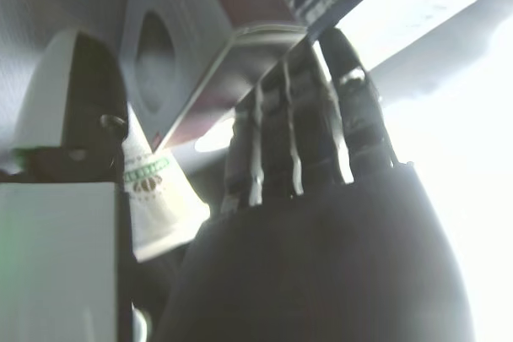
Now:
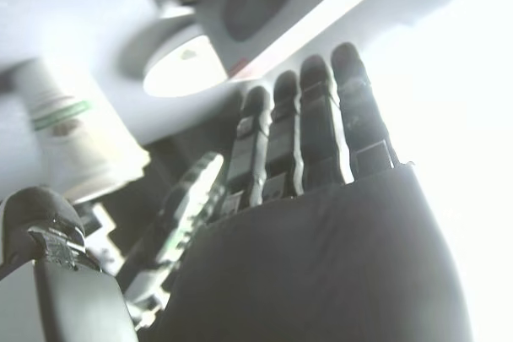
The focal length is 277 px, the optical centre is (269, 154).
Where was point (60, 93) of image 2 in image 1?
[143, 149]
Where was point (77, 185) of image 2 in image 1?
[159, 241]
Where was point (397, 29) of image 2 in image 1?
[402, 103]
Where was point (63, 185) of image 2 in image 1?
[145, 241]
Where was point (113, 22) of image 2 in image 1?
hidden
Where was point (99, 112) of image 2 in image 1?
[175, 168]
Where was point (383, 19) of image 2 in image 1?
[390, 94]
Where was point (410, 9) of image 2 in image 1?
[414, 89]
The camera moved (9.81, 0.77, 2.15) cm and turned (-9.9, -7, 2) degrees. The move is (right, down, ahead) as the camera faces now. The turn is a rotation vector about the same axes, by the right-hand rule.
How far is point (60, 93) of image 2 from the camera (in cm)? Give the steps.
Match in image 1: (143, 149)
Lens distortion: small
Without the rotation = (143, 149) rotated by (9.9, 7, -2) degrees = (179, 106)
Disparity in x = 179 - 60 = 119 px
Pixels from centre = 179 - 269 = -90 px
Depth = (focal length · move right - pixels from centre · move ahead) / disparity = (277 · 9.81 - (-90) · 2.15) / 119 = (2717.37 - (-193.5)) / 119 = 2910.87 / 119 = 24.5 cm
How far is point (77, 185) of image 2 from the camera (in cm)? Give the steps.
Match in image 1: (159, 241)
Lens distortion: small
Without the rotation = (159, 241) rotated by (9.9, 7, -2) degrees = (202, 191)
Disparity in x = 202 - 77 = 125 px
Pixels from centre = 202 - 269 = -67 px
Depth = (focal length · move right - pixels from centre · move ahead) / disparity = (277 · 9.81 - (-67) · 2.15) / 125 = (2717.37 - (-144.05)) / 125 = 2861.42 / 125 = 22.9 cm
